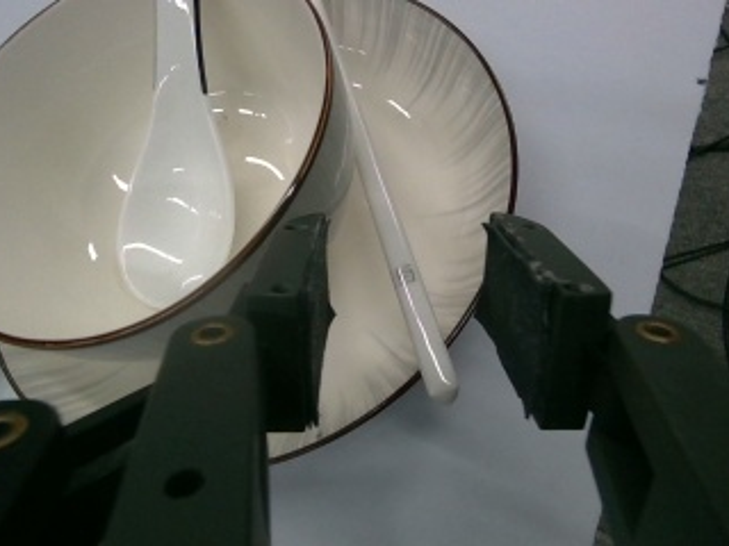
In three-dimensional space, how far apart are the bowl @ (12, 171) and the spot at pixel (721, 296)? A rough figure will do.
~36in
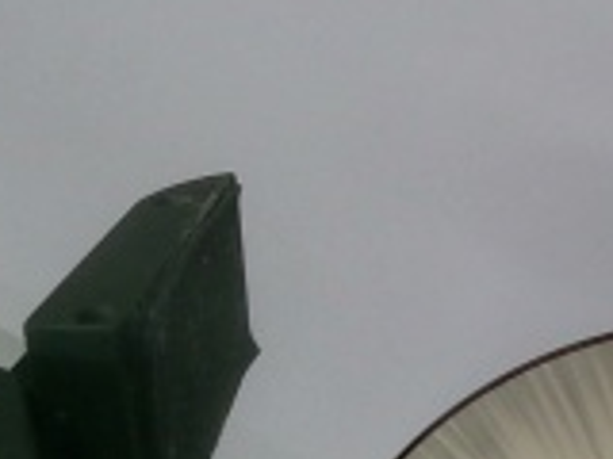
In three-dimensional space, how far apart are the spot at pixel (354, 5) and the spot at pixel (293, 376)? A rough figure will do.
~6in
